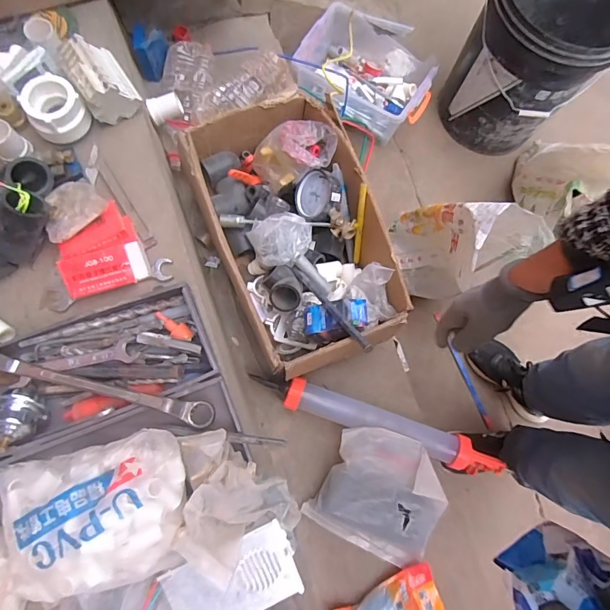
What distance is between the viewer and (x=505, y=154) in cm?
123.8

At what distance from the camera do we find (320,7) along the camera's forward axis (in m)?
1.190

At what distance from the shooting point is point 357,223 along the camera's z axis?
848 millimetres

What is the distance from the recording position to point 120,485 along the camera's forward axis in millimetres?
530

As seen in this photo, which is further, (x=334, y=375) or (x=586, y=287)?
(x=334, y=375)

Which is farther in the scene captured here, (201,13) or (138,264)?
(201,13)

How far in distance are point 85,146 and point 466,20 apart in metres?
1.349

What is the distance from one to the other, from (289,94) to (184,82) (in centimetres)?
27.1

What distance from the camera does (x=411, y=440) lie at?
831 mm

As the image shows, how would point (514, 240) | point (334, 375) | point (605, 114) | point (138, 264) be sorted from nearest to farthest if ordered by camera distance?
point (138, 264)
point (514, 240)
point (334, 375)
point (605, 114)

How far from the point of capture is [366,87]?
1.197 meters

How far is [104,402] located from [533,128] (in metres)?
1.165

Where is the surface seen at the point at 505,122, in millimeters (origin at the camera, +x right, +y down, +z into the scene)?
(510, -466, 1095)

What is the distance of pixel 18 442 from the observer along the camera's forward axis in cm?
57.8

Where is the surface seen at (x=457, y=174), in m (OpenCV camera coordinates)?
(0.434, -0.374, 1.226)

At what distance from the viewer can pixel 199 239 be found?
0.919m

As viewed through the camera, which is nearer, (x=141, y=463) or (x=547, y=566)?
(x=547, y=566)

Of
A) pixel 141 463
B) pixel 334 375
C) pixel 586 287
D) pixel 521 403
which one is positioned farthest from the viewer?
pixel 521 403

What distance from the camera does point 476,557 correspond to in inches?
34.92

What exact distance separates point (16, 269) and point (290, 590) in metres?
0.623

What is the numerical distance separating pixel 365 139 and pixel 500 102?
344 millimetres

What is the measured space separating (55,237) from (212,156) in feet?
1.239

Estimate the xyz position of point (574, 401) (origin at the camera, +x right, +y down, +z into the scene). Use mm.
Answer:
(478, 171, 763)
